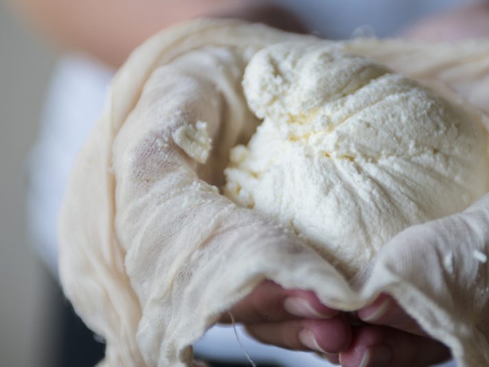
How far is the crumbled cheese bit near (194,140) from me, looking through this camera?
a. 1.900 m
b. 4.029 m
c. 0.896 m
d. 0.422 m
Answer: d. 0.422 m
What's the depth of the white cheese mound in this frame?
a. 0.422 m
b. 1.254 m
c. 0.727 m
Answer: a. 0.422 m
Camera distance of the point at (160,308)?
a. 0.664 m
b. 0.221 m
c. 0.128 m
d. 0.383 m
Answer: d. 0.383 m
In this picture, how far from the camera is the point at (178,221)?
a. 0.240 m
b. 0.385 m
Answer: b. 0.385 m
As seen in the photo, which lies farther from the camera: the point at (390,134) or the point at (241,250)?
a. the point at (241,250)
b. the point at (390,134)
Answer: b. the point at (390,134)
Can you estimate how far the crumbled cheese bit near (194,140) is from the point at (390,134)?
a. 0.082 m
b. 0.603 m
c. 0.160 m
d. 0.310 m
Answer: a. 0.082 m
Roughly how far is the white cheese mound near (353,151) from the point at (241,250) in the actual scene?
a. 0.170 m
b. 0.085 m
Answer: b. 0.085 m
